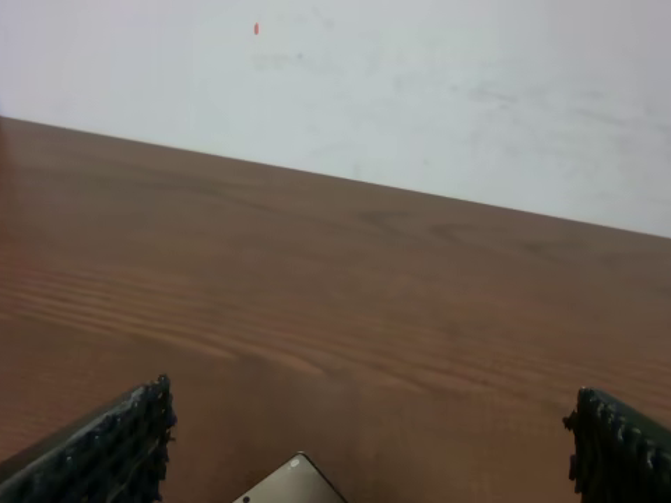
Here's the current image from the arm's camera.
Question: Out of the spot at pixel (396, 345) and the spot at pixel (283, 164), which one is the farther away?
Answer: The spot at pixel (283, 164)

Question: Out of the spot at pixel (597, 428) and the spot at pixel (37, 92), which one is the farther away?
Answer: The spot at pixel (37, 92)

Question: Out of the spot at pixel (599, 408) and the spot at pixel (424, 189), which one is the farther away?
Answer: The spot at pixel (424, 189)

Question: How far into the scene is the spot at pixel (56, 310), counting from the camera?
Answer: 34.9 centimeters

